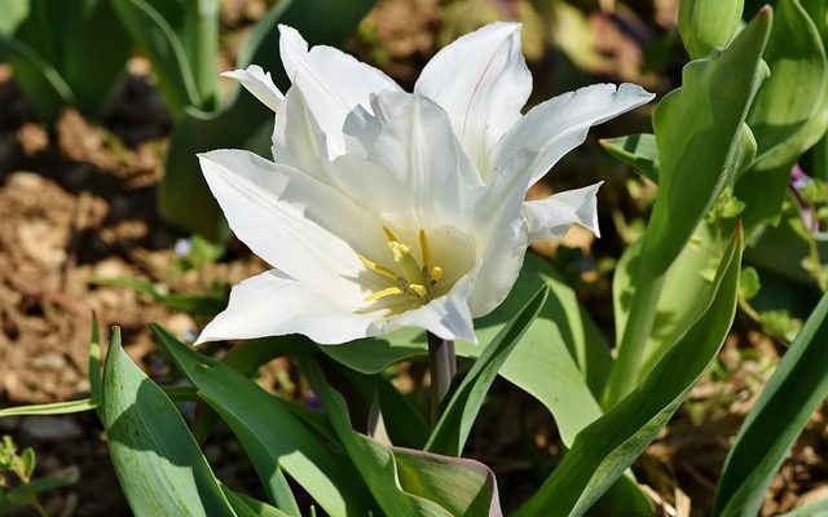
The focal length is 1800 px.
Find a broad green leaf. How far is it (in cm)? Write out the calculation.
Pixel: (691, 175)
Edge pixels: (606, 403), (765, 8)
Span in the image = √((765 − 606)² + (403 − 8)²) = 426 px
True span ≈ 10.9 cm
Depth = focal length × true span ÷ span in the image = 1800 × 10.9 ÷ 426 = 46.1 cm
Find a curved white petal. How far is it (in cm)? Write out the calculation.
Pixel: (293, 220)
Edge pixels: (199, 155), (369, 286)
Span in the image = √((369 − 199)² + (286 − 155)²) = 215 px
True span ≈ 5.3 cm
Depth = focal length × true span ÷ span in the image = 1800 × 5.3 ÷ 215 = 44.4 cm
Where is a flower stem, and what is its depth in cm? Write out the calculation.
Pixel: (440, 371)
Edge pixels: (435, 423), (441, 339)
Span in the image = √((441 − 435)² + (423 − 339)²) = 84 px
True span ≈ 2.2 cm
Depth = focal length × true span ÷ span in the image = 1800 × 2.2 ÷ 84 = 47.1 cm
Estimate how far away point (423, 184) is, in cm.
43.7
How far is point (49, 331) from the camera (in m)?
0.664
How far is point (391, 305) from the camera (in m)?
0.456
